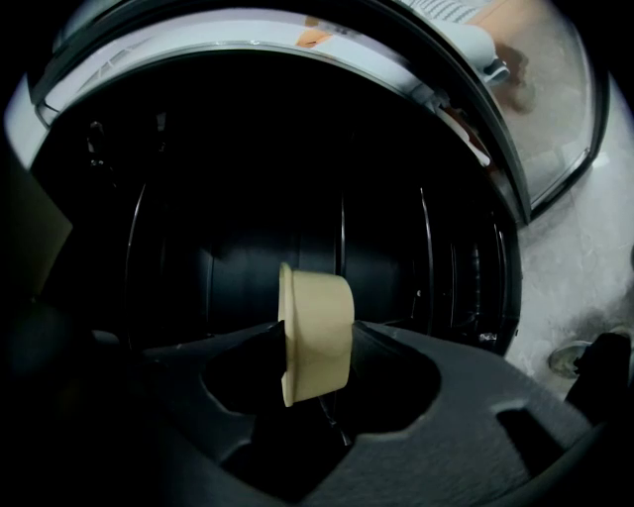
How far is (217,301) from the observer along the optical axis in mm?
286

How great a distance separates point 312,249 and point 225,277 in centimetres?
20.8

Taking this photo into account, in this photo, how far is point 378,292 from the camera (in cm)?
39.2

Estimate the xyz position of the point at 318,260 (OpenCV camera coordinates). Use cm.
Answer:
(0.0, 2.1, 35.5)

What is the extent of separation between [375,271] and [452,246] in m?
0.247

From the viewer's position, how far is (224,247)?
0.297 m

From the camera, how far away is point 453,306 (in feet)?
1.083

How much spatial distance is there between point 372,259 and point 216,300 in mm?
395

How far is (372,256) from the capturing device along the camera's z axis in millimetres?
388

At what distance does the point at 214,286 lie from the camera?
0.943 ft

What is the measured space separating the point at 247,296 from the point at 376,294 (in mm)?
331

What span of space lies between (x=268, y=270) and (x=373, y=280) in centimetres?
27.1

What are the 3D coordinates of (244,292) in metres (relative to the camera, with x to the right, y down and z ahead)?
(-0.164, 0.090, 0.304)

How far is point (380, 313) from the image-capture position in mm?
391

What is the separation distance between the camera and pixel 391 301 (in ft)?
1.325

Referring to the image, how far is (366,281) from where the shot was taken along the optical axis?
382mm

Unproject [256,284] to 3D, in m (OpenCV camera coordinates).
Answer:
(-0.138, 0.073, 0.313)
